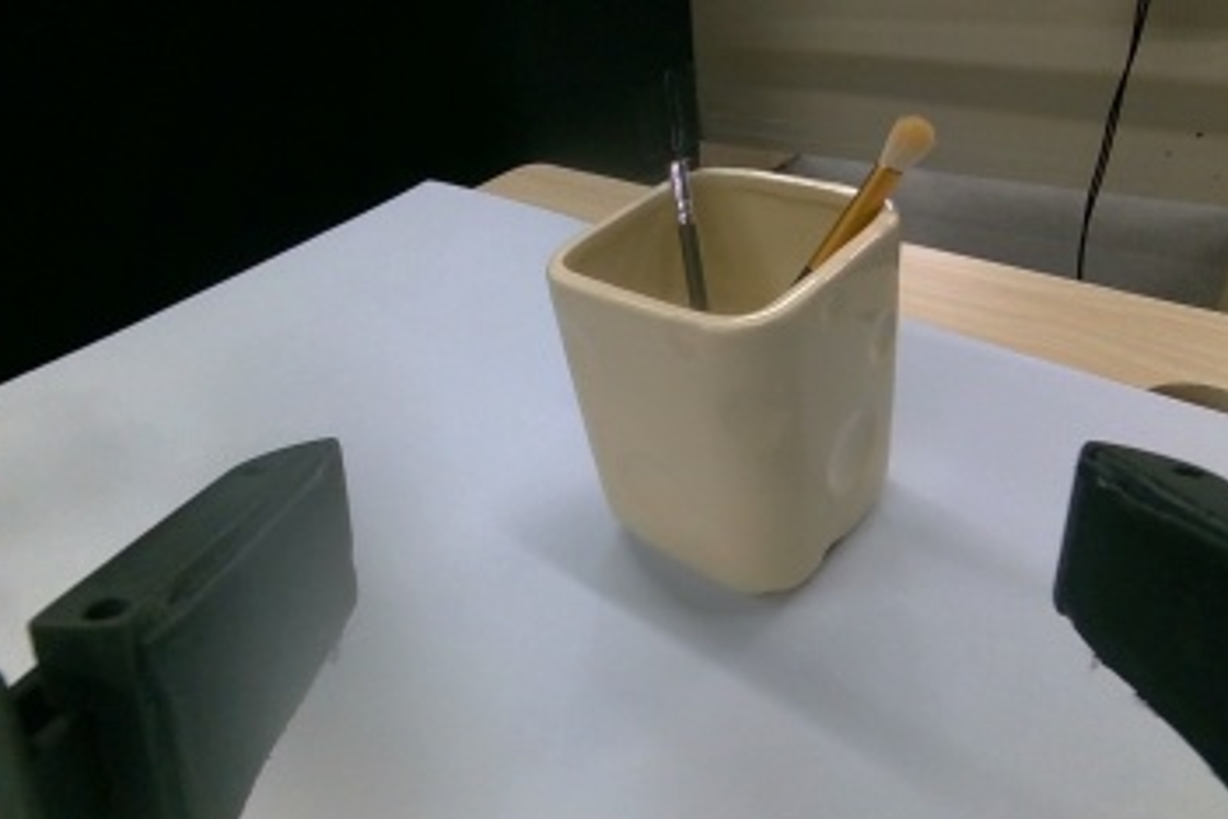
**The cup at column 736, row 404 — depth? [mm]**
192 millimetres, roughly.

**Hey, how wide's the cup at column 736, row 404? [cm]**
I'd put it at 9.7 centimetres.

